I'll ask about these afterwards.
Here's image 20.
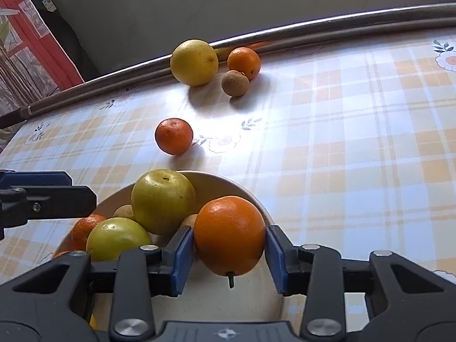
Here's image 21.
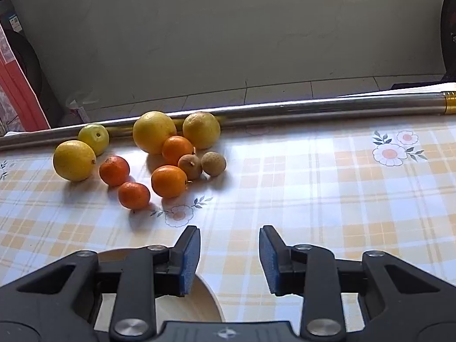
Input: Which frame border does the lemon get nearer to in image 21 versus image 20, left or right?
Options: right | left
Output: left
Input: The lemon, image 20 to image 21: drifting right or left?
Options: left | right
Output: left
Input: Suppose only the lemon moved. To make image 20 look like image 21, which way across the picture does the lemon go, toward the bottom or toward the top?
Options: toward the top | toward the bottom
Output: toward the bottom
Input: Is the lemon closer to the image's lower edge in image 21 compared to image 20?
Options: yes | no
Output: yes
